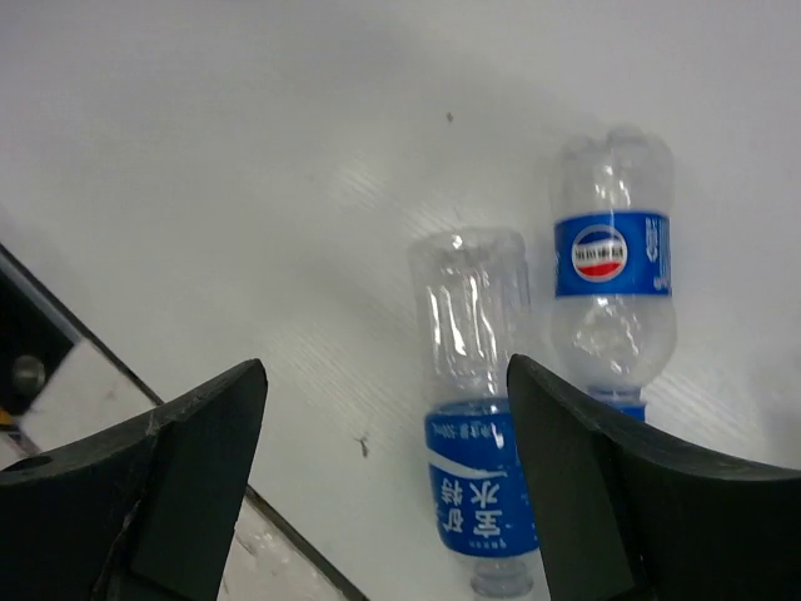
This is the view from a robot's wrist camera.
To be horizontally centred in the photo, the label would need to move left.
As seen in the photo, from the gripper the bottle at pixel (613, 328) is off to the right.
